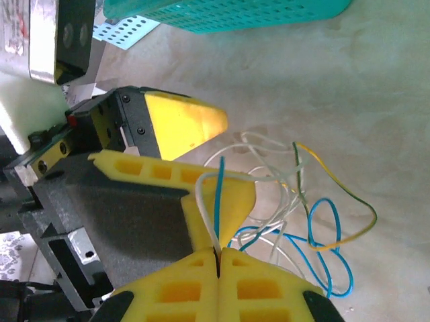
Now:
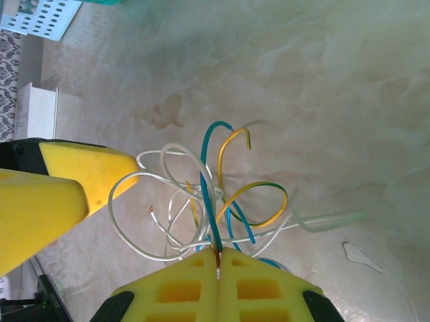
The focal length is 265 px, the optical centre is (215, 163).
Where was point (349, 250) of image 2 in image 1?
out of view
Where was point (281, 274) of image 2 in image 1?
on the gripper
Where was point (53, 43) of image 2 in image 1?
[118, 51]
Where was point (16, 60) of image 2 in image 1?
hidden
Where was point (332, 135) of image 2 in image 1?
[427, 194]
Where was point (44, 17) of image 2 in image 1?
[123, 29]
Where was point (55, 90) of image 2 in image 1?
hidden
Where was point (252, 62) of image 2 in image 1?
[350, 117]
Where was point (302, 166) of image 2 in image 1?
[393, 215]
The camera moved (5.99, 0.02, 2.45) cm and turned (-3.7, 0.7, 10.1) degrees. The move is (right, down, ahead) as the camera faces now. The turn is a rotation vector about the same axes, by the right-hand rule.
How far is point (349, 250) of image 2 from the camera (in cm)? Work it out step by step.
Same point in image 1: out of view, so can't triangulate
Depth by eye ≈ 10.9 cm
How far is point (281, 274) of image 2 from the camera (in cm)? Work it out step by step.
Same point in image 1: it moves with the camera, so can't triangulate
Depth by eye ≈ 7.2 cm
